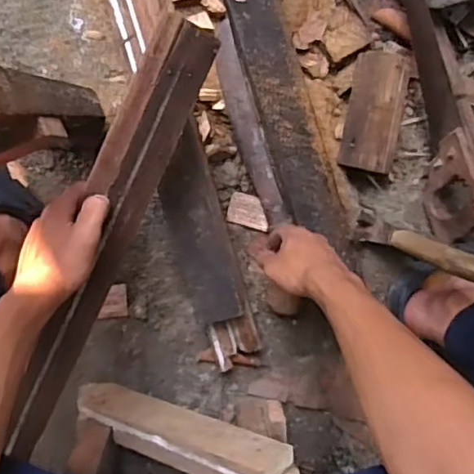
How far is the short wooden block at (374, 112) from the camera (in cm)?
71.2
